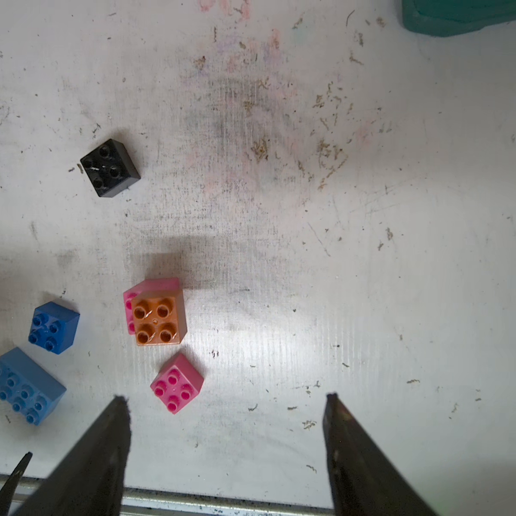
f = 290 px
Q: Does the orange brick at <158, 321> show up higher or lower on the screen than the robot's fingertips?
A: higher
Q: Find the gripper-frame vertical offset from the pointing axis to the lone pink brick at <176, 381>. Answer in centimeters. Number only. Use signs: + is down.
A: 11.0
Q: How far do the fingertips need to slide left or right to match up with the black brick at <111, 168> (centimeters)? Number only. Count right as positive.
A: -9.2
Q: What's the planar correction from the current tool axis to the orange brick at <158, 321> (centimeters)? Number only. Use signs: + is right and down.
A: -4.9, 4.0
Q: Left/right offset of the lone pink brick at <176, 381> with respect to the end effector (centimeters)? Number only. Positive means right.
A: -4.4
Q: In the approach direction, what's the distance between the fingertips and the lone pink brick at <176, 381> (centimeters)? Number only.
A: 10.8
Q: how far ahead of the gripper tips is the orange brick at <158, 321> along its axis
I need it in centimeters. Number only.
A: 9.4
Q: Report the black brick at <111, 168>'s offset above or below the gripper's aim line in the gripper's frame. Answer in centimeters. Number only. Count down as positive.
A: -4.2
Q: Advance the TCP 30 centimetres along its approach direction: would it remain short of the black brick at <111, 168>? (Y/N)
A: N
